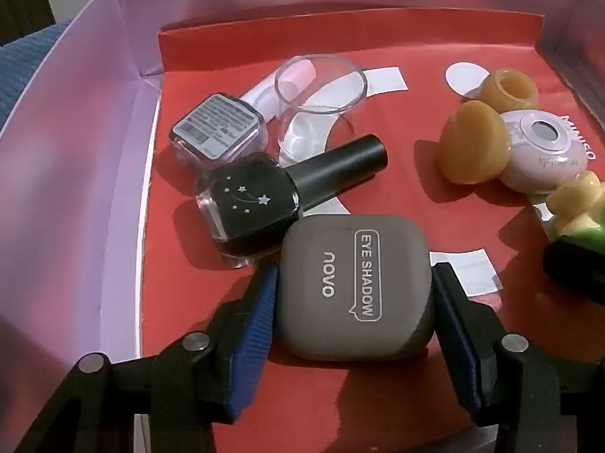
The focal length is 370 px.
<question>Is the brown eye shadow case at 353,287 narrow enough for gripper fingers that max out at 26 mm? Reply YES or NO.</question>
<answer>NO</answer>
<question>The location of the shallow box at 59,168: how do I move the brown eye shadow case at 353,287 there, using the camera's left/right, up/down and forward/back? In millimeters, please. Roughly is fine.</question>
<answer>106 mm left, 36 mm up, 4 mm back</answer>
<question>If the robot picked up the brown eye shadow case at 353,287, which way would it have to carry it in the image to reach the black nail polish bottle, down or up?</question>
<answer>Up</answer>
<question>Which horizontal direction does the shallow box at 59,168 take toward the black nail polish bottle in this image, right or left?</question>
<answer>Right</answer>
